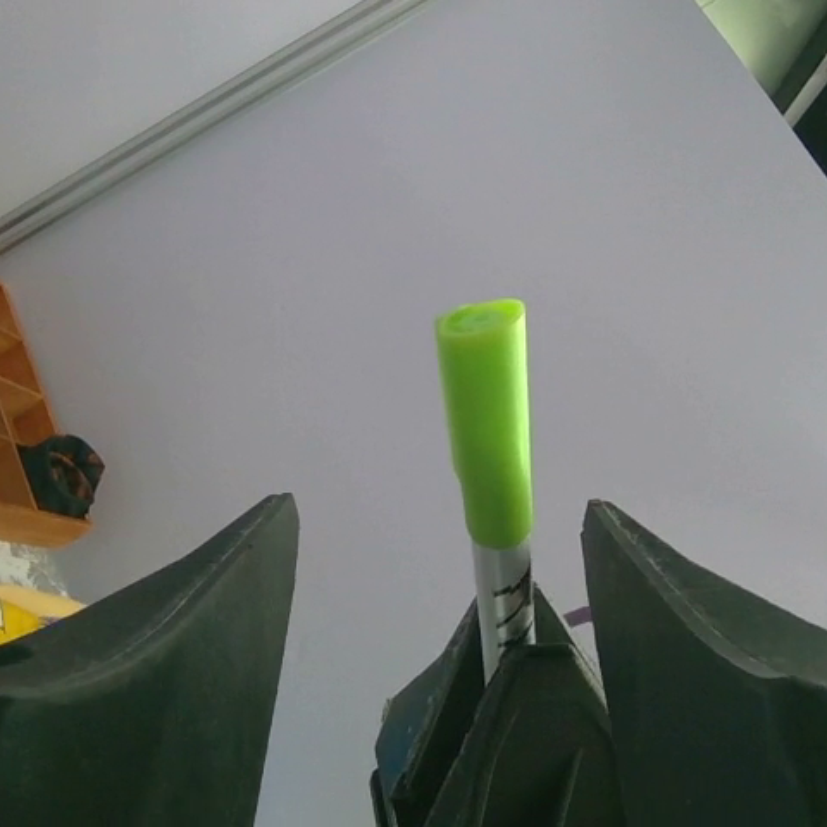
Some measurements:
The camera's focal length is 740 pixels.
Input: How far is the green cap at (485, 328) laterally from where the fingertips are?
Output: 6 mm to the right
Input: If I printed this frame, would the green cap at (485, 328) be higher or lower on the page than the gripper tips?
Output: higher
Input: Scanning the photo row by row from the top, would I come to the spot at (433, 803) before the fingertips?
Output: no
